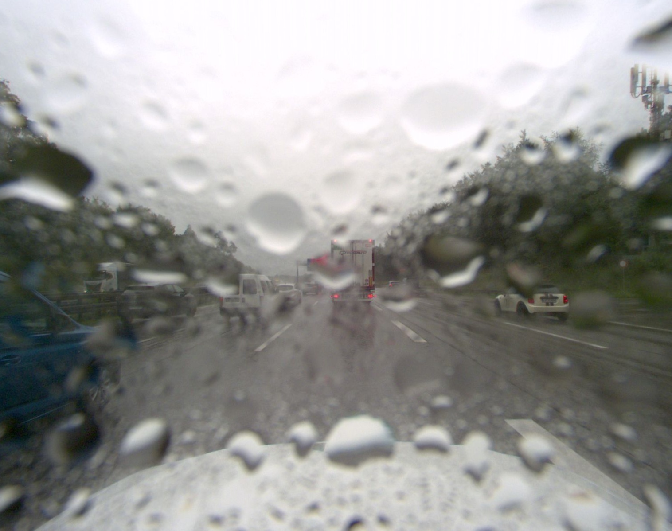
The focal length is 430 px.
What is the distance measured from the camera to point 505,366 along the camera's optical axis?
24.0 ft

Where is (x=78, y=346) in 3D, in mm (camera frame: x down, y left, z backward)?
(888, 2834, -4762)

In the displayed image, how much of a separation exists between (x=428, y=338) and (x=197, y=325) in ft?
30.1

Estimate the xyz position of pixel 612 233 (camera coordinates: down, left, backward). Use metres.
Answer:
(-3.21, -28.83, -44.31)

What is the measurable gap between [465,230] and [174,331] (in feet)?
196

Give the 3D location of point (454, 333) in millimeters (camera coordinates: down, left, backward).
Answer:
(1891, -3309, -11852)

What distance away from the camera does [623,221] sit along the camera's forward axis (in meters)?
46.5

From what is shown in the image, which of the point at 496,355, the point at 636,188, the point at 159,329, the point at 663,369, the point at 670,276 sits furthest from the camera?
the point at 636,188

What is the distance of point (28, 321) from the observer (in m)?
4.19

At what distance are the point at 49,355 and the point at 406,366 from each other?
5279 millimetres

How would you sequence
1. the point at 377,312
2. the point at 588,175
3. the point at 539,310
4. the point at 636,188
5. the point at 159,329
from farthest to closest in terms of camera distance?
the point at 636,188, the point at 588,175, the point at 377,312, the point at 159,329, the point at 539,310

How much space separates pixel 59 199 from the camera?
226 feet

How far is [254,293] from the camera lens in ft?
54.4

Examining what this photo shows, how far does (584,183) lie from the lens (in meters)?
37.9

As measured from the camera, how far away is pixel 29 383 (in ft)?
13.2

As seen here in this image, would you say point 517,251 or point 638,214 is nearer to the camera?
point 638,214

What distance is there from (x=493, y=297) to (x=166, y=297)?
3119cm

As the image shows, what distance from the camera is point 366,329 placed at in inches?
992

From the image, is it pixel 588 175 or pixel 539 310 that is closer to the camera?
pixel 539 310

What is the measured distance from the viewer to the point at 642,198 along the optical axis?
43.8 m

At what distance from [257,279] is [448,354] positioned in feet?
32.0

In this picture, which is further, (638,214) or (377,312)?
(638,214)

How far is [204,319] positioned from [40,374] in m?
12.3
